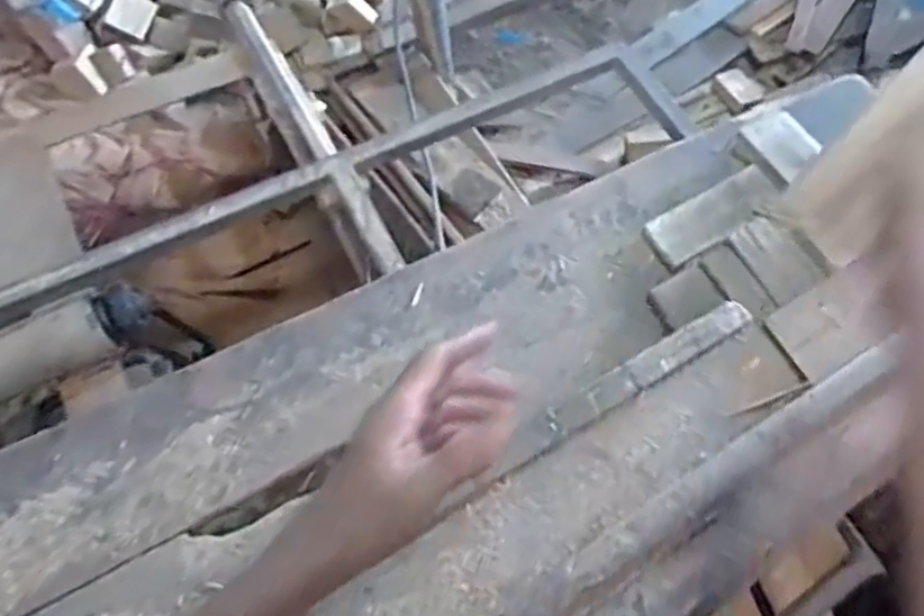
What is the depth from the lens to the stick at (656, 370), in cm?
76.7
